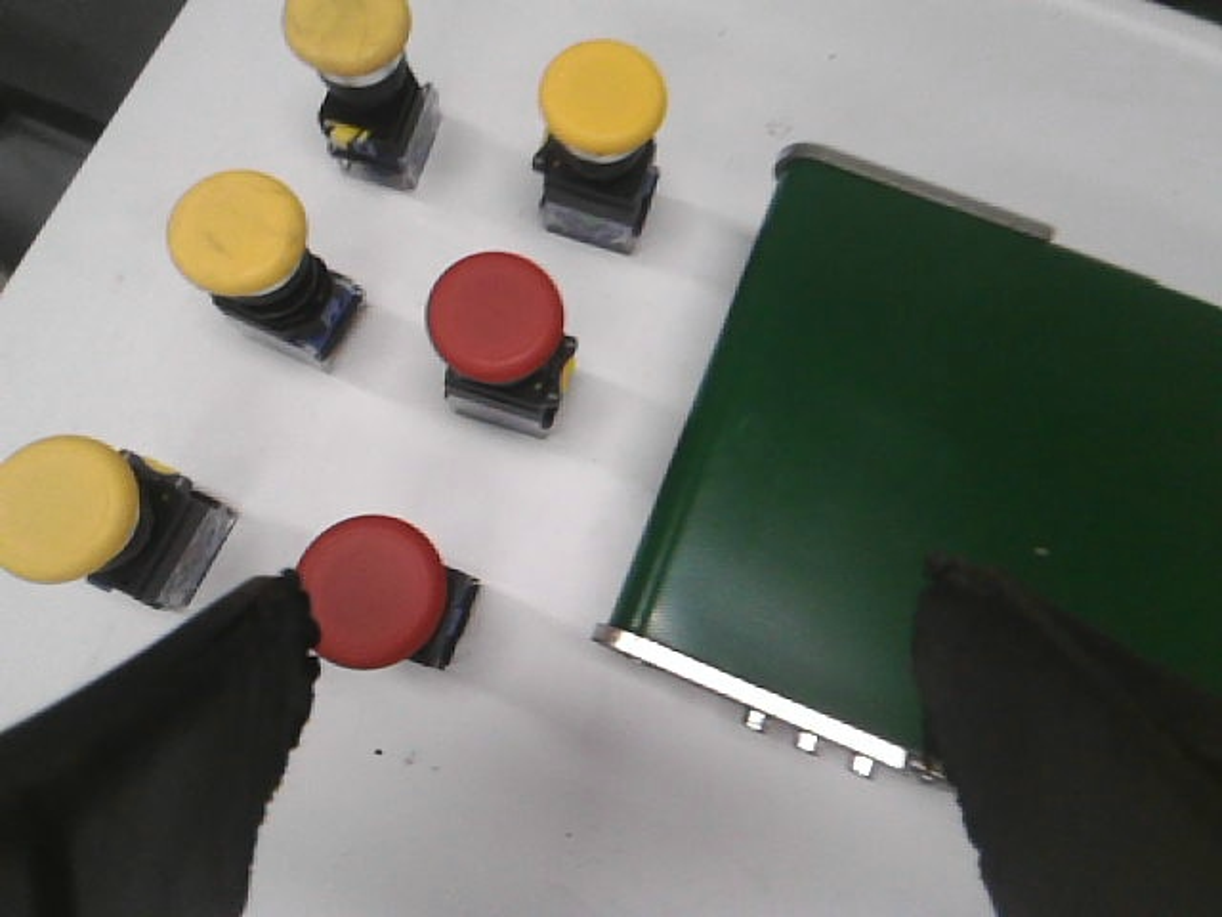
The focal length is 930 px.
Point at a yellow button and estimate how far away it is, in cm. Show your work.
Location: (69, 495)
Edges: (69, 436), (69, 579)
Size in pixels = 579 − 436 = 143 px
Physical size ≈ 3.7 cm
Distance from the camera = focal length × physical size ÷ size in pixels = 930 × 3.7 ÷ 143 = 24.1 cm
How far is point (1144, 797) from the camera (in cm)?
7.2
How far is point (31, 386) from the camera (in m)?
0.322
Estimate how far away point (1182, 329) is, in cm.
26.9
